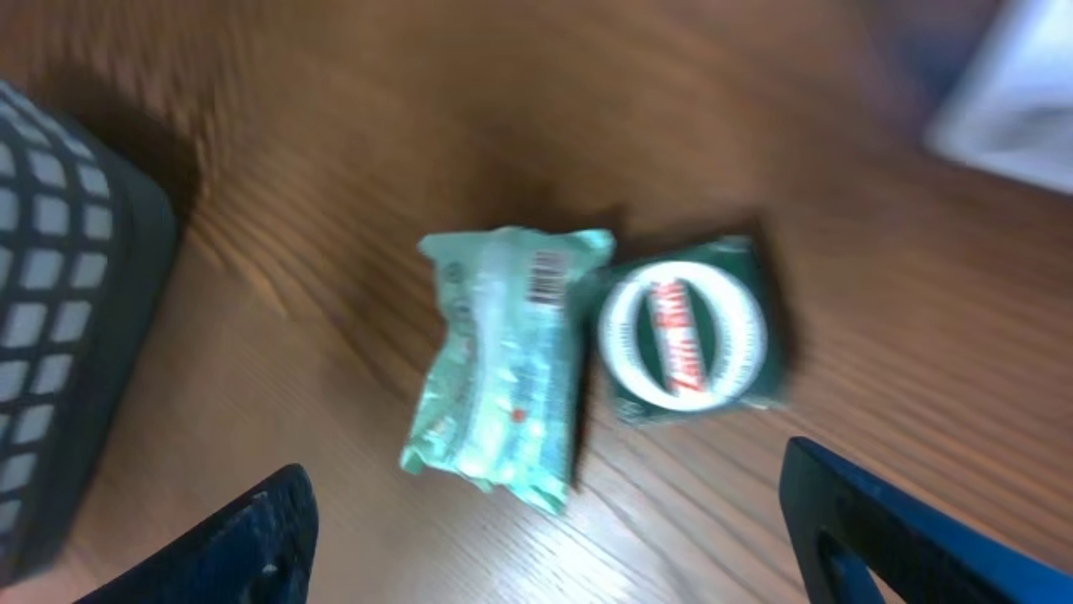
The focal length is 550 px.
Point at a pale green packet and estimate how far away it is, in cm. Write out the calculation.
Location: (493, 421)
Edge pixels: (473, 480), (520, 228)
Size in pixels = √((520 - 473)² + (480 - 228)²) = 256 px
True size ≈ 11.2 cm
Depth = focal length · true size / size in pixels = 550 · 11.2 / 256 = 24.1 cm
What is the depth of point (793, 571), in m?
0.083
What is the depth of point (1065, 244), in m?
0.185
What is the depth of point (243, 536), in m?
0.069
